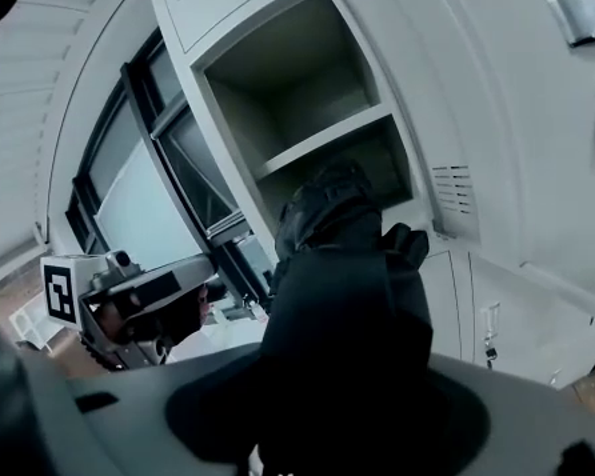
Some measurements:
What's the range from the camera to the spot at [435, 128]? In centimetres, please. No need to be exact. That's 18 cm.
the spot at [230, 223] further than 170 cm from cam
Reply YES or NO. NO
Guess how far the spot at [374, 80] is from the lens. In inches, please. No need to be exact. Its depth is about 13 in.
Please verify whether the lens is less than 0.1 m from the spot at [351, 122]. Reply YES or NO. NO
